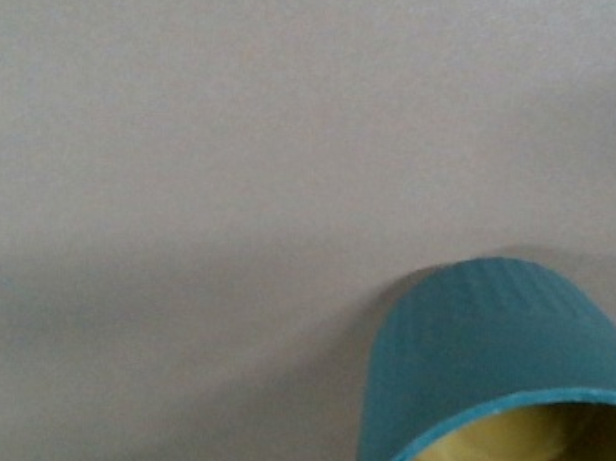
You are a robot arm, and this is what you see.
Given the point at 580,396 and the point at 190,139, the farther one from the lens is the point at 190,139.
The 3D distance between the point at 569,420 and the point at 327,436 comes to 8.0 cm.
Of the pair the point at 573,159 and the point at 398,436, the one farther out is the point at 573,159.
